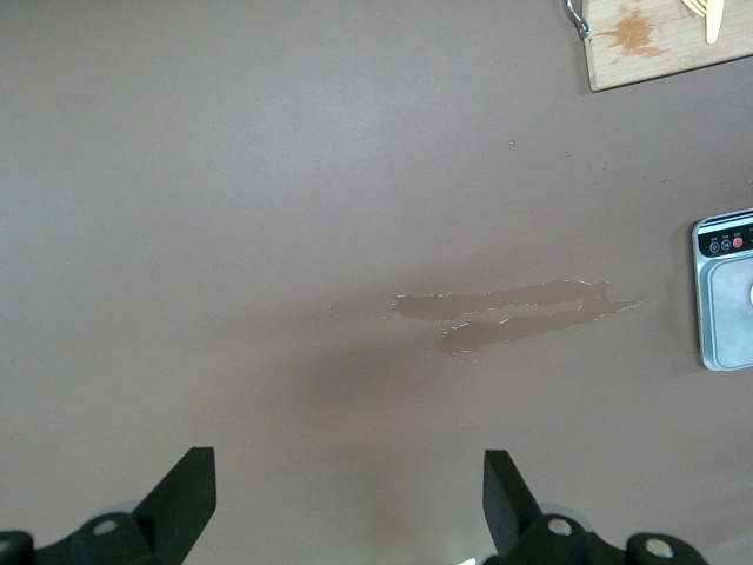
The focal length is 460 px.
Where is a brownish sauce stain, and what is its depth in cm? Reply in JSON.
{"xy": [631, 34], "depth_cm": 52.2}
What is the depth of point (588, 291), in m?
0.58
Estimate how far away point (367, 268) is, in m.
0.57
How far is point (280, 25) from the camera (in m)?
0.51
